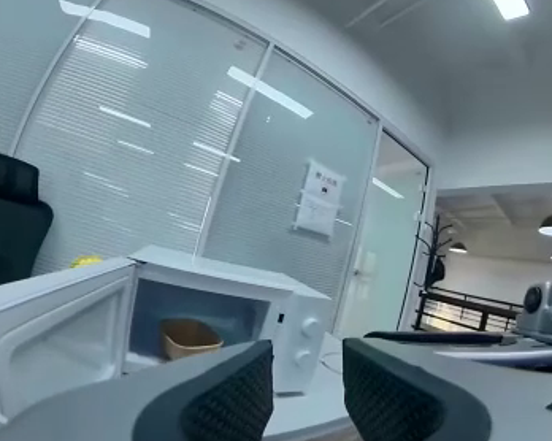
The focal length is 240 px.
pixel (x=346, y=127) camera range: 1.69 m
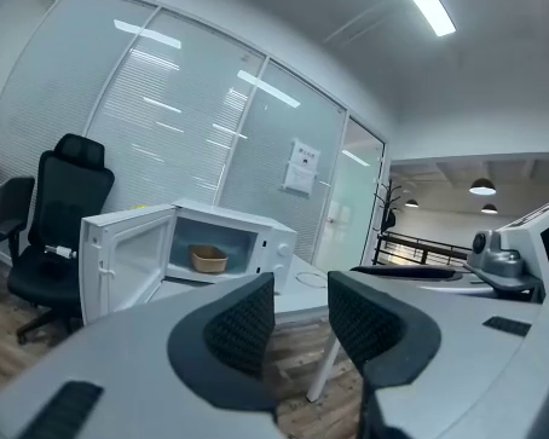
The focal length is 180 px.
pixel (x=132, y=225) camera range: 0.29 m
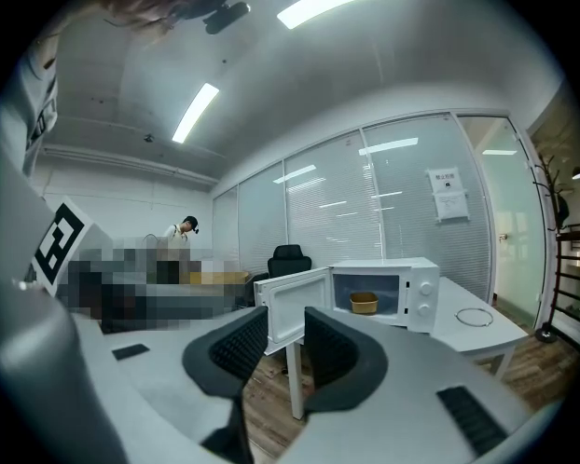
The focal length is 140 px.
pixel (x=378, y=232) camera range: 1.17 m
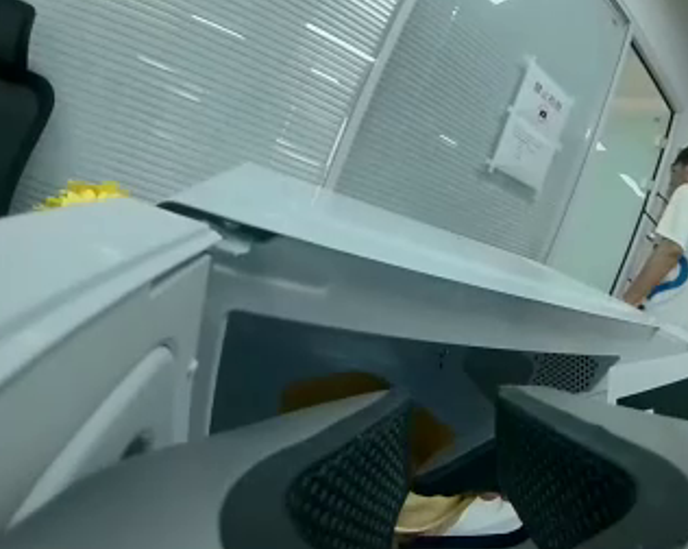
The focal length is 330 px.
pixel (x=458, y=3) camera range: 0.80 m
